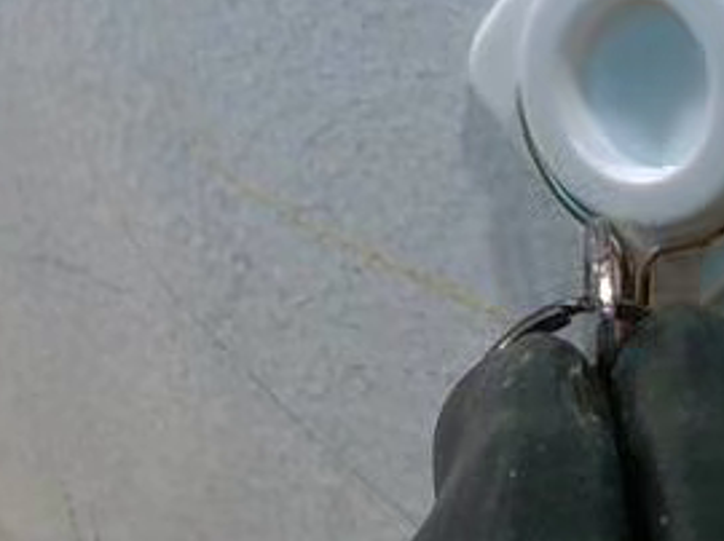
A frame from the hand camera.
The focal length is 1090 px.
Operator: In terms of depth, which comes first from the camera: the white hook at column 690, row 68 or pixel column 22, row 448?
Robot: the white hook at column 690, row 68
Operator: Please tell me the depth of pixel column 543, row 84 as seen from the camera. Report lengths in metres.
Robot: 0.109 metres
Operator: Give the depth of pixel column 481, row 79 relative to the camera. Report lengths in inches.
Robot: 4.8 inches
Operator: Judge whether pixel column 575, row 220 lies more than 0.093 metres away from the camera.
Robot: yep
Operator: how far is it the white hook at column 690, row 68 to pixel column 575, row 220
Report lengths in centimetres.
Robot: 2.6 centimetres
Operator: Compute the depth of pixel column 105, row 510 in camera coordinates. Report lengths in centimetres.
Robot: 23.6 centimetres
